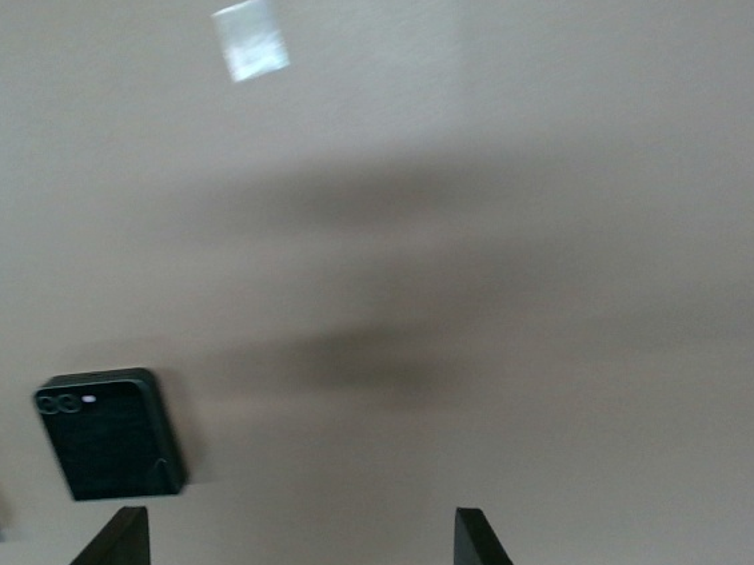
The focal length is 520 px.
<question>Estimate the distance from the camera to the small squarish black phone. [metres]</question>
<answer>Roughly 0.306 m.</answer>
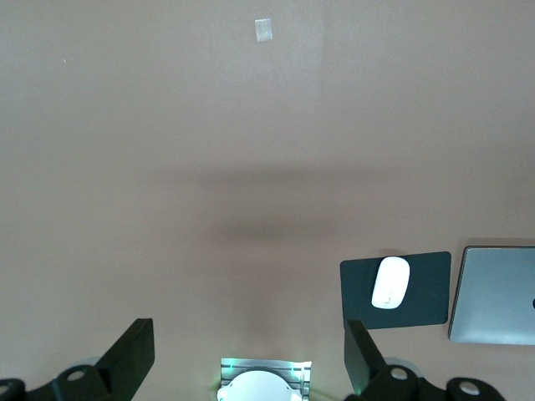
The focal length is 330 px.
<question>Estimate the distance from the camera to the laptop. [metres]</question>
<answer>Roughly 0.609 m.</answer>
